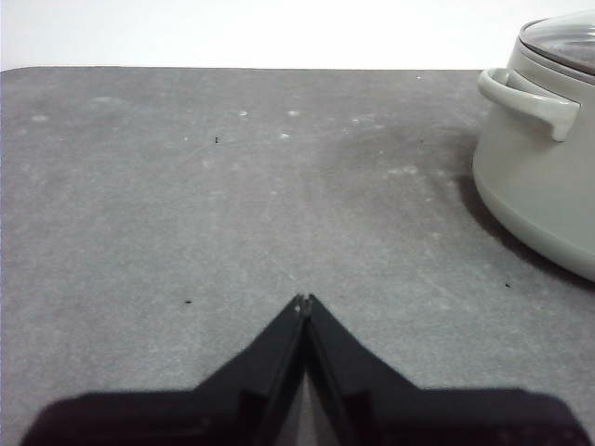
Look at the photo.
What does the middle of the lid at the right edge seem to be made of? It seems to be made of clear glass.
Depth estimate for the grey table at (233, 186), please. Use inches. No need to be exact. about 15 in
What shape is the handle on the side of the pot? It is a curved loop that sticks out from the pot's side.
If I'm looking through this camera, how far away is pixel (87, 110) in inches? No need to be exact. about 20 in
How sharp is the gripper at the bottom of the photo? Dark and blurry
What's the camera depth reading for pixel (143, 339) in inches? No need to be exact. about 10 in
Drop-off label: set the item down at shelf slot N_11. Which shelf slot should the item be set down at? Shelf slot N_11
